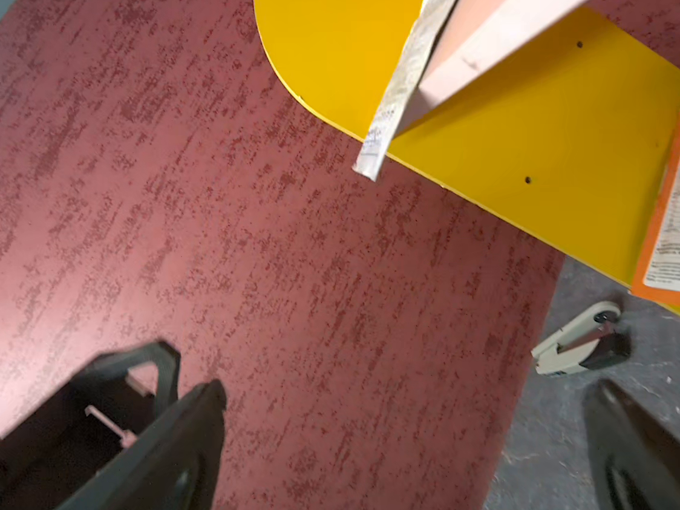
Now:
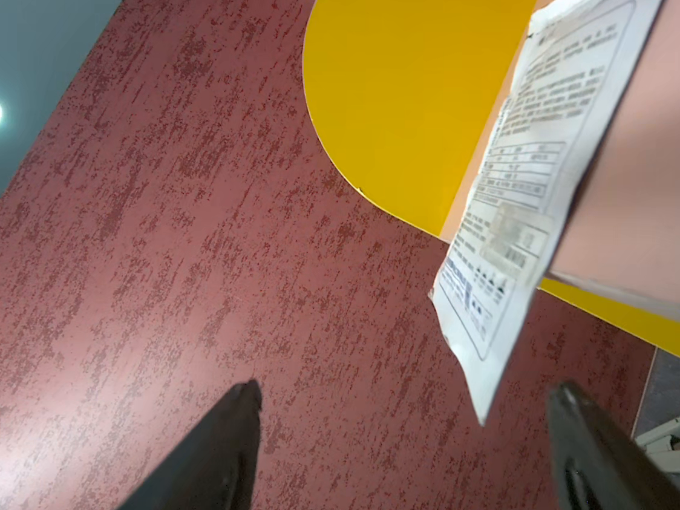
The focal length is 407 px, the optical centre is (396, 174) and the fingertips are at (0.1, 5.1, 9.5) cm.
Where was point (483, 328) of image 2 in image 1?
[380, 142]
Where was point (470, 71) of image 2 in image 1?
[394, 9]
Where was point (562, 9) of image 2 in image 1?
out of view
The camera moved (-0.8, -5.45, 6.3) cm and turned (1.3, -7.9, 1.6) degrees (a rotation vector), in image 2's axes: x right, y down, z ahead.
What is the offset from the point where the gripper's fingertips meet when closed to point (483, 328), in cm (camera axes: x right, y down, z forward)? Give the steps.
In image 1: (380, 142)
Lens distortion: small
With the camera's turn undone = (380, 142) rotated by (-1.3, 7.9, -1.6) degrees = (435, 151)
Parallax in y = 151 - 328 = -177 px
Pixels from centre = 151 - 174 = -23 px
Depth = (focal length * move down - pixels from centre * move ahead) / parallax = (407 * (-5.45) - (-23) * 6.3) / (-177) = (-2218.15 - (-144.9)) / (-177) = -2073.25 / (-177) = 11.7 cm
Right of the camera ≈ 2.5 cm
Down from the camera ≈ 4.2 cm
Offset = (right, down, depth) - fingertips = (2.5, 4.2, 11.7) - (0.1, 5.1, 9.5) = (2.4, -0.9, 2.2) cm
Between the fingers? no
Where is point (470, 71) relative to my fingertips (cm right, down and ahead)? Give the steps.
In image 1: (394, 9)
Lens distortion: small, but non-square pixels can throw off triangulation
Depth ≈ 26.5 cm
Right of the camera ≈ 4.9 cm
Down from the camera ≈ -6.2 cm
Offset = (right, down, depth) - fingertips = (4.9, -6.2, 26.5) - (0.1, 5.1, 9.5) = (4.8, -11.3, 17.0) cm
Between the fingers? no
